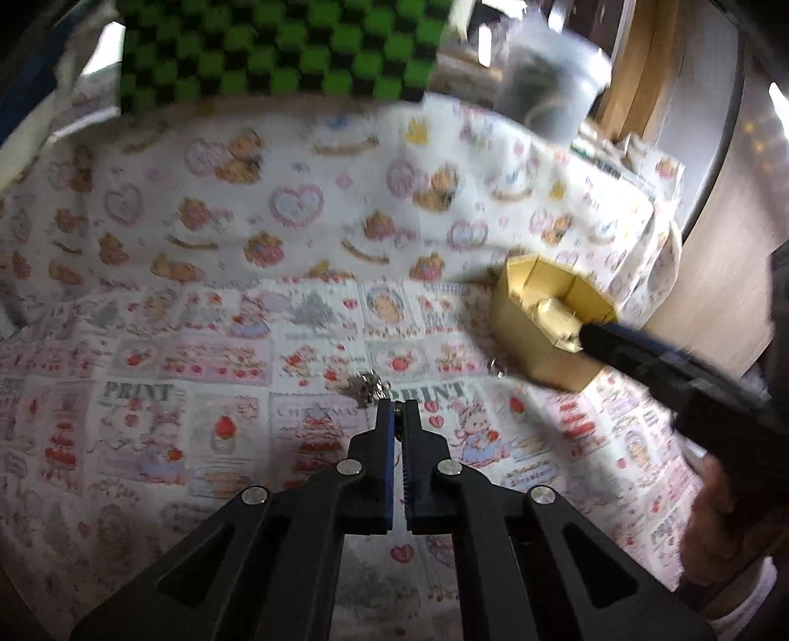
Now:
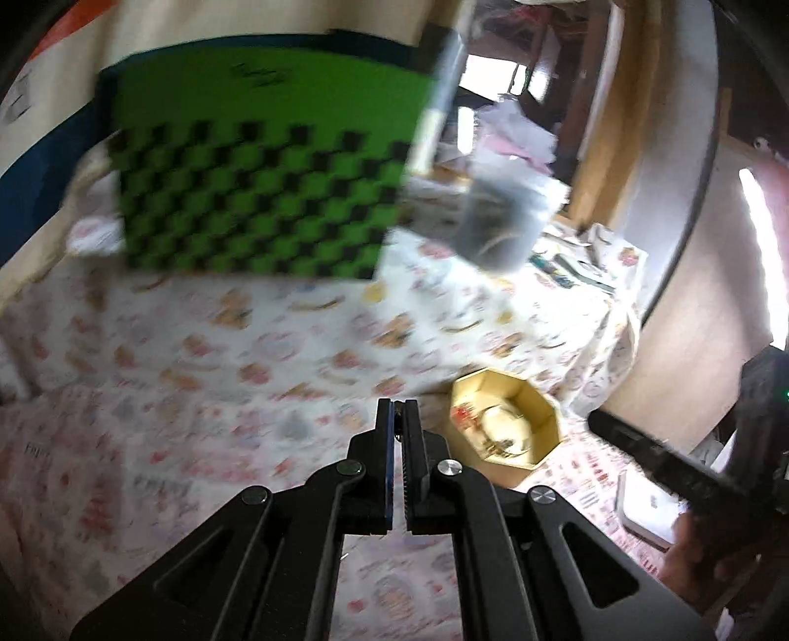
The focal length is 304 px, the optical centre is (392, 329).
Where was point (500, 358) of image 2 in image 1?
[550, 246]
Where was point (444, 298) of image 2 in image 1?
[494, 153]
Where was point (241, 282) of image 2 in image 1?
[256, 119]
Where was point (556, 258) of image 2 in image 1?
[595, 158]
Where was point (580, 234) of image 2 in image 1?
[614, 144]
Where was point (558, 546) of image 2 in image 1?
on the gripper
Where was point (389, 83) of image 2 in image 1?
out of view
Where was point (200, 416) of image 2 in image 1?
[194, 304]
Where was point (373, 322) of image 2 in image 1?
[413, 172]
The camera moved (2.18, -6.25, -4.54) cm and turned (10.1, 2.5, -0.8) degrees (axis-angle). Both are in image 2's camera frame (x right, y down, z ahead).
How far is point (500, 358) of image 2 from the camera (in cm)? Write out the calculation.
In image 1: (550, 246)
Lens distortion: too large to triangulate
Estimated depth ≈ 31.5 cm
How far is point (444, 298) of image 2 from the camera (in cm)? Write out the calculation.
In image 1: (494, 153)
Lens distortion: too large to triangulate
Estimated depth ≈ 24.1 cm
